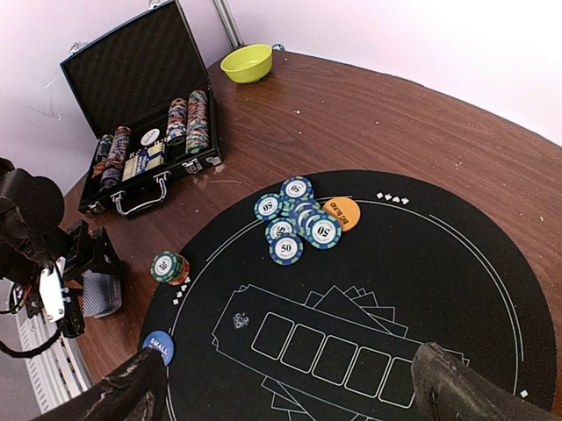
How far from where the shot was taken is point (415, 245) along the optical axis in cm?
31.1

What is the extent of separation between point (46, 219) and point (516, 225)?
0.521 m

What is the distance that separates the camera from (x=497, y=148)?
1.157 feet

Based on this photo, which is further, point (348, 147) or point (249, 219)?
point (348, 147)

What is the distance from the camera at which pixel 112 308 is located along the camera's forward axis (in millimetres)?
350

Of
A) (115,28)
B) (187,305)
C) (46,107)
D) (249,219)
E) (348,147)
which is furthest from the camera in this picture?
(46,107)

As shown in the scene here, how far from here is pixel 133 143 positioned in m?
0.561

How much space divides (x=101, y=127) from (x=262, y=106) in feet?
1.243

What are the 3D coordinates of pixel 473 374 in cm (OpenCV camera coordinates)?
(5.4, 4.7, 6.4)

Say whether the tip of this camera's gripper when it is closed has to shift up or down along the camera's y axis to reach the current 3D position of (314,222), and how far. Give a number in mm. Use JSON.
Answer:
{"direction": "up", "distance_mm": 38}

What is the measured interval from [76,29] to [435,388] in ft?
2.560

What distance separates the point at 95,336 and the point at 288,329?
11.42 inches

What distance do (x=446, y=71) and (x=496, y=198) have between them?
0.791 feet

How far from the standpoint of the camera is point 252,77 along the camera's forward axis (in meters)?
0.563

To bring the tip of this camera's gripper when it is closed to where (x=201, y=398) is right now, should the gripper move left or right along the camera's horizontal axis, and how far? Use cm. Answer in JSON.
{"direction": "left", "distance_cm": 9.3}

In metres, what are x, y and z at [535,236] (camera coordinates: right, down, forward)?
(0.302, 0.034, 0.272)

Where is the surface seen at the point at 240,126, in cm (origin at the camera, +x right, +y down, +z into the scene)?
(-8.0, -14.5, 51.3)

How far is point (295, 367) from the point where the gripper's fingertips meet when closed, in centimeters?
20.9

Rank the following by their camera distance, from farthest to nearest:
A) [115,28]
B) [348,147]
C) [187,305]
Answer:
1. [115,28]
2. [348,147]
3. [187,305]

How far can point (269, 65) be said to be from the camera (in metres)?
0.561

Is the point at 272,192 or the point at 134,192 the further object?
the point at 134,192

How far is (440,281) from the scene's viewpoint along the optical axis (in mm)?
281

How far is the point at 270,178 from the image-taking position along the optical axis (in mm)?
424

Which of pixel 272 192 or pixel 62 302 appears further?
pixel 272 192

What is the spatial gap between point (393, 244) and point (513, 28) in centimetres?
35.2

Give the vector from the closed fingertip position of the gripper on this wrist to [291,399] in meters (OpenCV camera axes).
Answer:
(0.004, 0.135, 0.162)

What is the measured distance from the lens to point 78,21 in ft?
1.491
